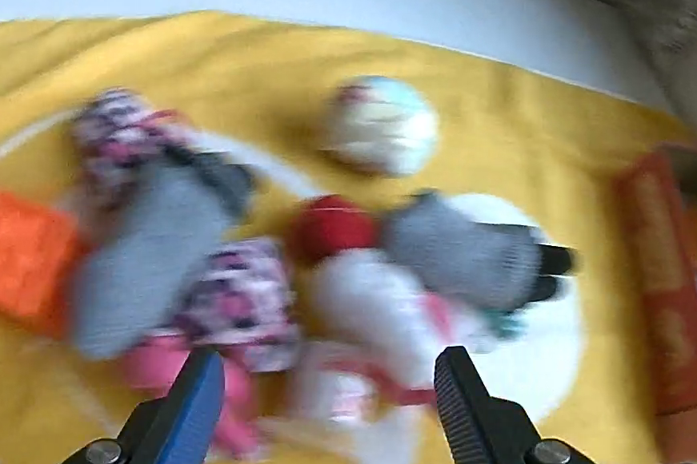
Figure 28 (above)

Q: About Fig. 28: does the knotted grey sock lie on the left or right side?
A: left
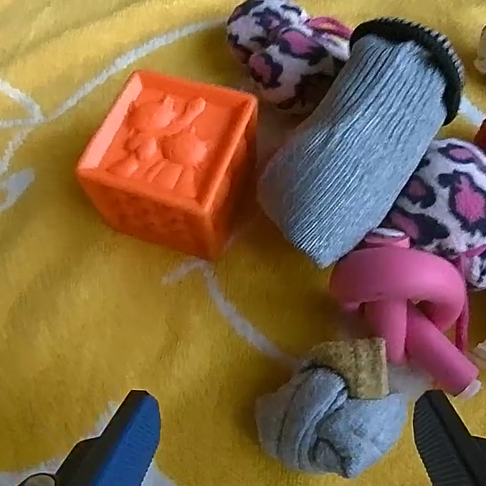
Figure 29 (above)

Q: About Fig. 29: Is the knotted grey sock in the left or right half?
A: right
